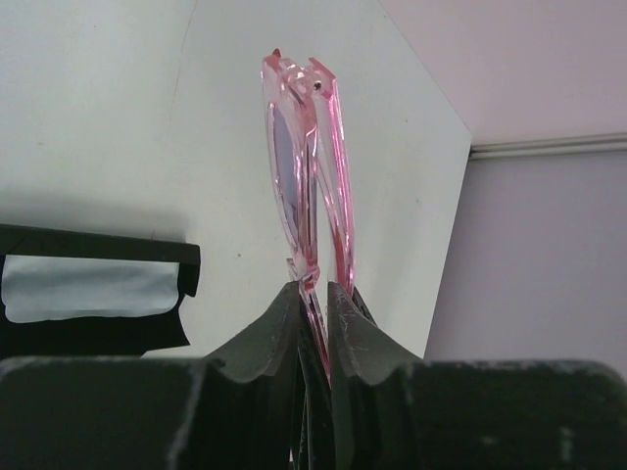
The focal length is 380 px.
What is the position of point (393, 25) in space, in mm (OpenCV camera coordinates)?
(126, -349, 626)

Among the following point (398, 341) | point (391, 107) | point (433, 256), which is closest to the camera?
point (391, 107)

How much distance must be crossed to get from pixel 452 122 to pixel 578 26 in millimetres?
283

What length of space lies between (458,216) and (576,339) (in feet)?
1.179

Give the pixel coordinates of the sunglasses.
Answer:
(306,166)

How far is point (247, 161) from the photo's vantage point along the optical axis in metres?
0.443

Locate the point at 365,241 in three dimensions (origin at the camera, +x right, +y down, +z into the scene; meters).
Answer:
(0.079, 0.006, 0.619)

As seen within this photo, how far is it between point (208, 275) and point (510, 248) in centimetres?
68.9

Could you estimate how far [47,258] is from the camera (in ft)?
1.003

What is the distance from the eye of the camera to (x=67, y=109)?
12.24 inches

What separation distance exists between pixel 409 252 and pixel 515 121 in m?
0.375

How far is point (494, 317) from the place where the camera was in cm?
81.3

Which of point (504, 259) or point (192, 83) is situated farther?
point (504, 259)

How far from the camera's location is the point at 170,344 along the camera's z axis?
14.31 inches

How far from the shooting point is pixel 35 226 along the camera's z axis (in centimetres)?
30.2

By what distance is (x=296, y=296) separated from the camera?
12.8 centimetres

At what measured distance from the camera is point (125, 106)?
1.126 ft

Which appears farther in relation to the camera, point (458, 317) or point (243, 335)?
point (458, 317)
